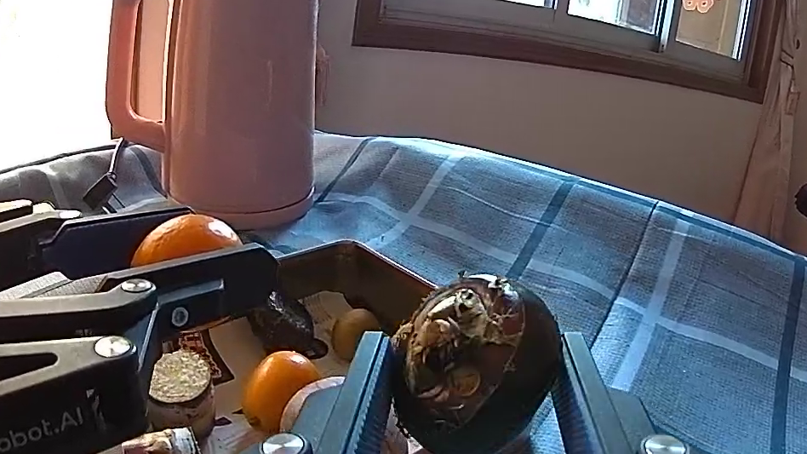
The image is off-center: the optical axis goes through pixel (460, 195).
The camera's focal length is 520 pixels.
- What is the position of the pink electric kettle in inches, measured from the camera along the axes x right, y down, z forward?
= (-7.4, -2.4, 15.2)
